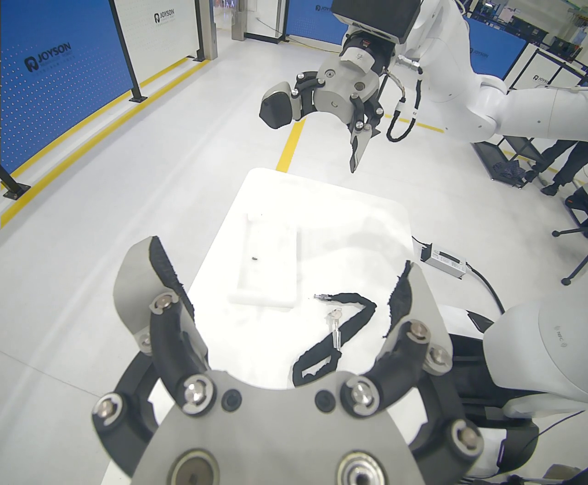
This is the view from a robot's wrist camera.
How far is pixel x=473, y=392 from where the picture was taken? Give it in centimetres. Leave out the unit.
72.9
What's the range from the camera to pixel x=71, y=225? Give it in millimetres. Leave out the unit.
1293
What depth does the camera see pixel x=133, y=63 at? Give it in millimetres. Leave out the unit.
2043
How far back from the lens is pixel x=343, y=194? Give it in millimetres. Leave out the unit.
799
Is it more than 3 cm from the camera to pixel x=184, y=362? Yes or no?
yes
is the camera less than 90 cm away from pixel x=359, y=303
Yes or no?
yes
